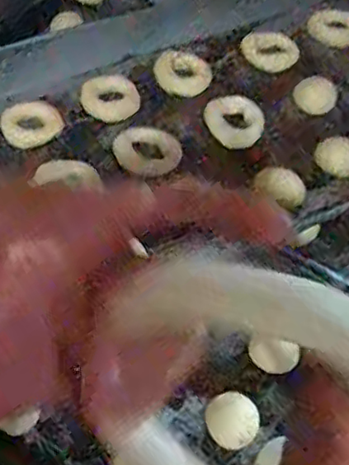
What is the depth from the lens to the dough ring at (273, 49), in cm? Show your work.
Edges: (241, 52), (299, 52)
True size across the line of sight ≈ 8.4 cm
Size in pixels = 299 − 241 = 58 px
Focal length ≈ 640 px
Depth = focal length × true size ÷ size in pixels = 640 × 8.4 ÷ 58 = 92.7 cm
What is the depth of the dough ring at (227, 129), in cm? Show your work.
Edges: (204, 121), (265, 121)
True size across the line of sight ≈ 8.2 cm
Size in pixels = 265 − 204 = 61 px
Depth = focal length × true size ÷ size in pixels = 640 × 8.2 ÷ 61 = 86.0 cm
